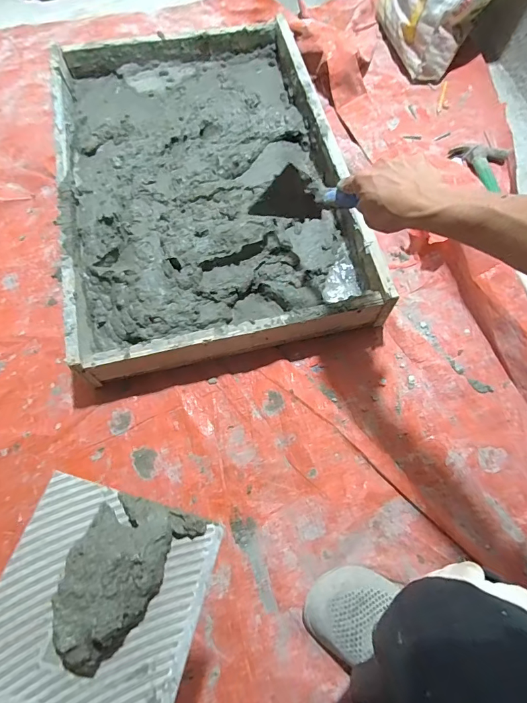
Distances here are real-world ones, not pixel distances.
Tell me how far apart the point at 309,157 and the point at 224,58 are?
0.36m

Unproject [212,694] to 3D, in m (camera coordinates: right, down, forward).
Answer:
(-0.069, 0.466, 0.535)

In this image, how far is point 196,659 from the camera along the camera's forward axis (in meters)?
0.55

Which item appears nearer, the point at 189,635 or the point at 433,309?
the point at 189,635

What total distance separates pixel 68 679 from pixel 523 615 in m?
0.30

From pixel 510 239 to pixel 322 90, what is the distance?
76.2 cm

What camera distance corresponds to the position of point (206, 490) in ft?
2.05

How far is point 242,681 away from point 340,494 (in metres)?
0.28

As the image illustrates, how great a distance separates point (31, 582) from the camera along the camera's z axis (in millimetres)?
294

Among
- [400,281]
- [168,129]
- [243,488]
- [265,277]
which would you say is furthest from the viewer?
[168,129]

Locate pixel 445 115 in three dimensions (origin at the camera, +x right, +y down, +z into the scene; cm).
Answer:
(43.1, -55.8, 93.0)

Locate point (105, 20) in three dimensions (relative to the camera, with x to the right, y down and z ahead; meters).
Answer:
(-0.403, -0.846, 1.005)

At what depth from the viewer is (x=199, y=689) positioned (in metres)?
0.54

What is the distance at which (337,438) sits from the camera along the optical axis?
2.128 ft

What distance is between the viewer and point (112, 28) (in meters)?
1.01

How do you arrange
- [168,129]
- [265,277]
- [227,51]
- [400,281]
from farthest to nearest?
[227,51]
[168,129]
[400,281]
[265,277]

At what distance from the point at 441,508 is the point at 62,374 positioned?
0.67 m

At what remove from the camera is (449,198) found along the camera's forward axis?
38.6 centimetres

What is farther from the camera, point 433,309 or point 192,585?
point 433,309

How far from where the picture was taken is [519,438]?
660 mm

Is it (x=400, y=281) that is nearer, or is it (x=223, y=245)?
(x=223, y=245)

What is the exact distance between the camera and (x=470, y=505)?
62.4 centimetres

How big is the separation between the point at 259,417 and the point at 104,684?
416 mm
